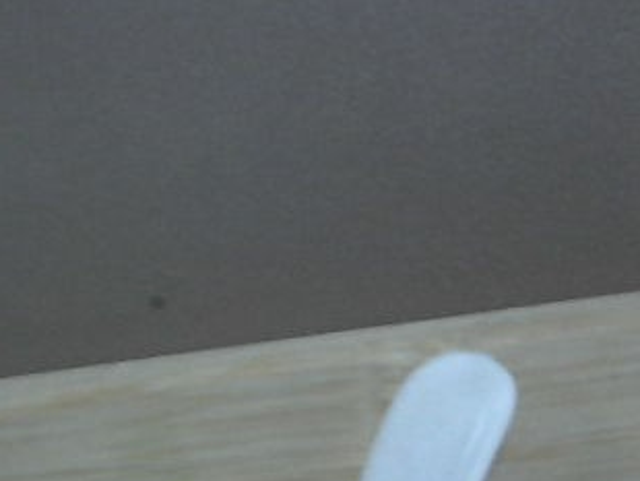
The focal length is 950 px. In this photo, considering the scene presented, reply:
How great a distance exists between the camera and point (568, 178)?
165 millimetres

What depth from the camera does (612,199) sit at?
0.542 ft

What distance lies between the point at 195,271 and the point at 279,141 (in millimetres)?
28

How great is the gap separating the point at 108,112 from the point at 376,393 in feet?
0.223

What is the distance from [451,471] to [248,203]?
0.057 metres

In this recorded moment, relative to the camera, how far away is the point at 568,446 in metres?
0.153

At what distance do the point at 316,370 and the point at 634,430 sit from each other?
0.166 ft

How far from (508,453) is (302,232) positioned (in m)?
0.050

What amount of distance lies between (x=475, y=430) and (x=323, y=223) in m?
0.043

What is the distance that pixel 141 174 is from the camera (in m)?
0.169

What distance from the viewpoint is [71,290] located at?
171 millimetres

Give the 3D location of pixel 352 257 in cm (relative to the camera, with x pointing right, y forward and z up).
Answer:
(0.6, 16.8, -0.3)

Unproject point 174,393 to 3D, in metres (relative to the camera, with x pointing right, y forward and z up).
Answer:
(-0.024, 0.156, -0.025)

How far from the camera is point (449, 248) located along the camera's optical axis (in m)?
0.167

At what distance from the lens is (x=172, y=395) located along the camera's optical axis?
15.6 cm

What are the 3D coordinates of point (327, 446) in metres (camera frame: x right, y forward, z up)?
(0.001, 0.155, -0.034)

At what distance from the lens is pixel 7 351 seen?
0.172 meters

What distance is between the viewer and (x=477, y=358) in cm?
15.3
